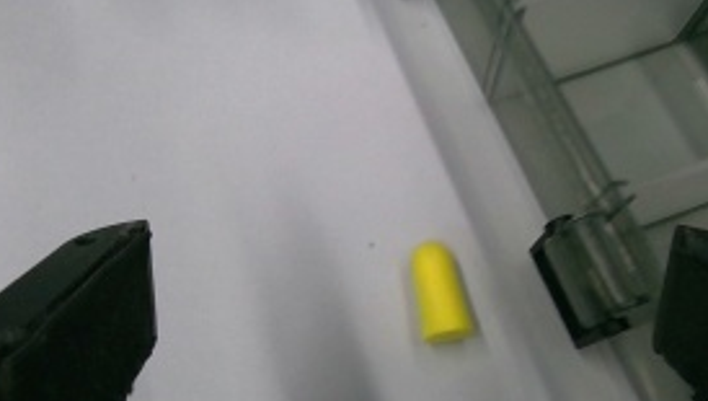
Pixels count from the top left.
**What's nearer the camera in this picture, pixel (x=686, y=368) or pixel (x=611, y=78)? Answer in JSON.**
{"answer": "pixel (x=686, y=368)"}

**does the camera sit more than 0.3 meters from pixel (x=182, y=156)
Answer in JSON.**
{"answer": false}

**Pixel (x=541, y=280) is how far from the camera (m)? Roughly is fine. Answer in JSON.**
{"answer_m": 0.15}

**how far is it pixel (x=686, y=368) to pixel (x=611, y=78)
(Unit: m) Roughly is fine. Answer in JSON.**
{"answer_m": 0.10}

